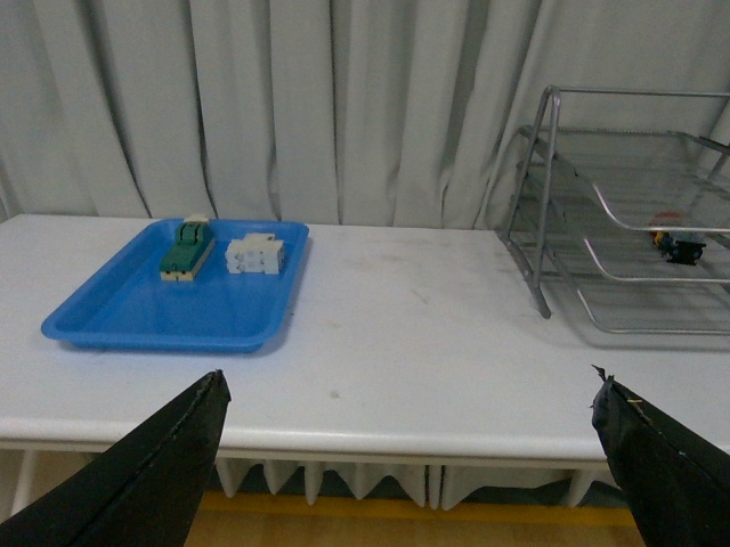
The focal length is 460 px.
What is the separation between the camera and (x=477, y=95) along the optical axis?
663mm

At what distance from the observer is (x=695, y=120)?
0.657m

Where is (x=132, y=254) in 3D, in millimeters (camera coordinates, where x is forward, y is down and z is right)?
(657, -37, -336)

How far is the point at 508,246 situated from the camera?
0.744 m

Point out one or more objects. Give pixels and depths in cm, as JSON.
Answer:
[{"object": "rack", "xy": [546, 149], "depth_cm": 57.2}, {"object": "button", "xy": [679, 244], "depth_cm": 67.2}]

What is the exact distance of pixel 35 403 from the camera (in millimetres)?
439

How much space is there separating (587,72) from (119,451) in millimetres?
754

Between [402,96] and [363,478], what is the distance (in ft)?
2.855

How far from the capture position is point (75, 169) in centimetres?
76.8

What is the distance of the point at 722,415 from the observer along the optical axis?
0.449 meters

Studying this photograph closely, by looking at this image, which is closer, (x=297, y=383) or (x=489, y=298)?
(x=297, y=383)

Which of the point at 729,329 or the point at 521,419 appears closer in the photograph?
the point at 521,419

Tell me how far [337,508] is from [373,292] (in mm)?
806

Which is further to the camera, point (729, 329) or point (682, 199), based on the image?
point (682, 199)

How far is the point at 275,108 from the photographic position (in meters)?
0.690

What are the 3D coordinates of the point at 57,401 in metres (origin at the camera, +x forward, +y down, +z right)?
(0.442, 0.119, -0.301)

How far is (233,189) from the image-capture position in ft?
2.545

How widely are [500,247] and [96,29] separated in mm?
690
